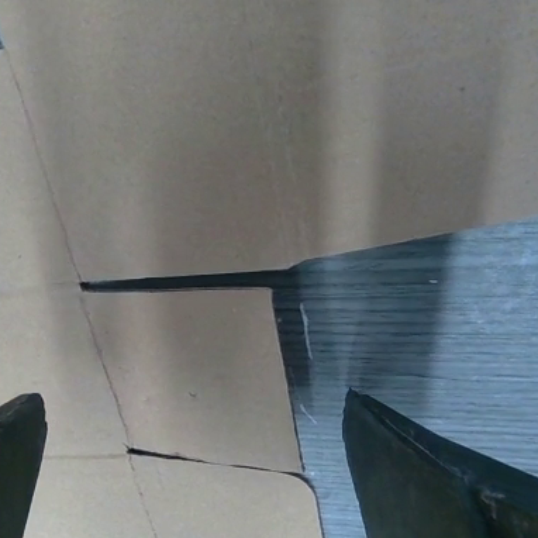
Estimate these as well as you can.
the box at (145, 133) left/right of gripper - Left
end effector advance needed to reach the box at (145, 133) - 4.0 centimetres
